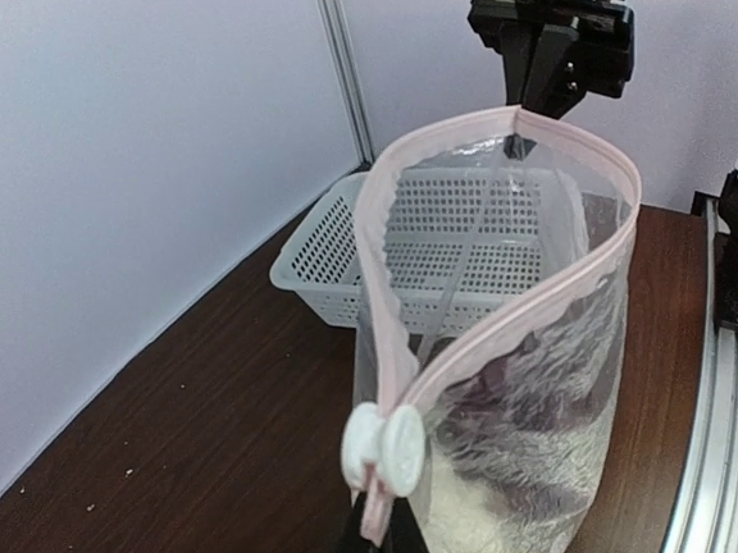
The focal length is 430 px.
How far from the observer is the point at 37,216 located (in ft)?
1.525

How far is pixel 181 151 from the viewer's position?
0.625 meters

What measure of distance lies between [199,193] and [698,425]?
0.754 metres

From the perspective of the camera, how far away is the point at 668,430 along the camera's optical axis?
330 millimetres

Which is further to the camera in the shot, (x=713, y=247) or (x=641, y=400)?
(x=713, y=247)

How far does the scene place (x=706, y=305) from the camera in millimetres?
424

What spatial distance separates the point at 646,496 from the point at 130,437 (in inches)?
23.14

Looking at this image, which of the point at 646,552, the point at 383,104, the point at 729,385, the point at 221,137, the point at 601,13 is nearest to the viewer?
the point at 601,13

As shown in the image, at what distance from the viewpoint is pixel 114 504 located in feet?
1.312

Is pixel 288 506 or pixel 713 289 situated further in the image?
pixel 713 289

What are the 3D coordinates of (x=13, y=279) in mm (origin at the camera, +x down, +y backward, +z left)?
(2, -450, 484)

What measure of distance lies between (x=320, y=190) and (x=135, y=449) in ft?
2.043

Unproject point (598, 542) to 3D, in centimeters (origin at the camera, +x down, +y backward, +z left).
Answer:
(22.1, -27.6, -19.1)

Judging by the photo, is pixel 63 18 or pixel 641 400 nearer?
pixel 641 400

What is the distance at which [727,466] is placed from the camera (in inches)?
10.94

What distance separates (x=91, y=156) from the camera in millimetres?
510

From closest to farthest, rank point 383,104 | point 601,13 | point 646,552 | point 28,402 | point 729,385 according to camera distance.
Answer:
1. point 601,13
2. point 646,552
3. point 729,385
4. point 28,402
5. point 383,104

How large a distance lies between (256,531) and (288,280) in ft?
0.891

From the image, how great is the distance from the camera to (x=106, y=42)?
477 mm

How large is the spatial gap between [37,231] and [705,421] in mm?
826

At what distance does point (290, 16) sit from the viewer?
0.718 meters

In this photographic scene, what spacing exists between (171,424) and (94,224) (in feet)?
0.999

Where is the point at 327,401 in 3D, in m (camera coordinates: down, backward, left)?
(0.139, -0.465, 0.047)
